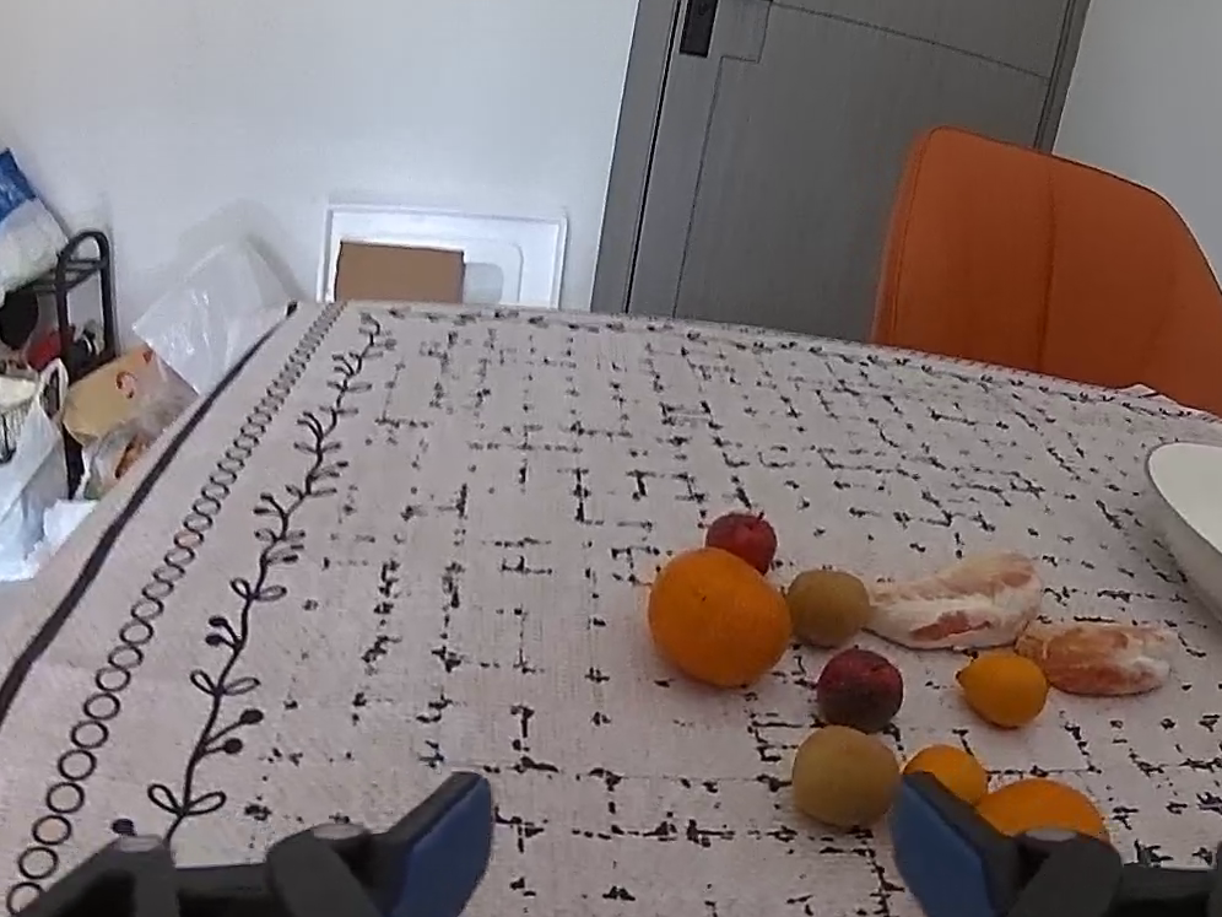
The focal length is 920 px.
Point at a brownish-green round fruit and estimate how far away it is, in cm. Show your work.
Pixel: (845, 775)
Edge pixels: (833, 827), (857, 730)
Size in pixels = sqrt((857 - 833)^2 + (827 - 730)^2) = 100 px
Real size ≈ 2.5 cm
Distance = focal length * real size / size in pixels = 920 * 2.5 / 100 = 23.0 cm
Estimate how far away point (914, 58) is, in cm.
154.4
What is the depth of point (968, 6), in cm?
149.6
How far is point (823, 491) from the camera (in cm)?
37.9
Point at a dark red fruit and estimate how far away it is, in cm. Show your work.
Pixel: (860, 686)
Edge pixels: (819, 679), (902, 699)
Size in pixels = sqrt((902 - 819)^2 + (699 - 679)^2) = 85 px
Real size ≈ 2.6 cm
Distance = focal length * real size / size in pixels = 920 * 2.6 / 85 = 28.1 cm
